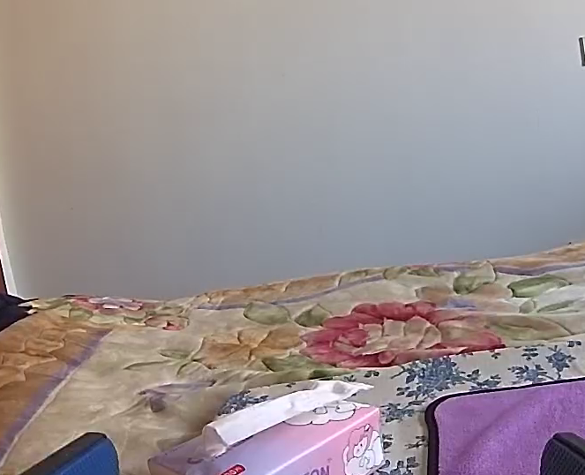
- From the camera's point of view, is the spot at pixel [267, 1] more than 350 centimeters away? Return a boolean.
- False
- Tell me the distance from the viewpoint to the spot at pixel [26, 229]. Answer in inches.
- 72.5 inches
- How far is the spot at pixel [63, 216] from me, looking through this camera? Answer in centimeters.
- 181.9 centimeters
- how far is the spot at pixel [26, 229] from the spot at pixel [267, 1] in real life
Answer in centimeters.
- 94.8 centimeters
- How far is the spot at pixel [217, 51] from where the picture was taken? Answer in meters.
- 1.688 meters
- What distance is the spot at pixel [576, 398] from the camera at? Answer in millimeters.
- 496 millimeters
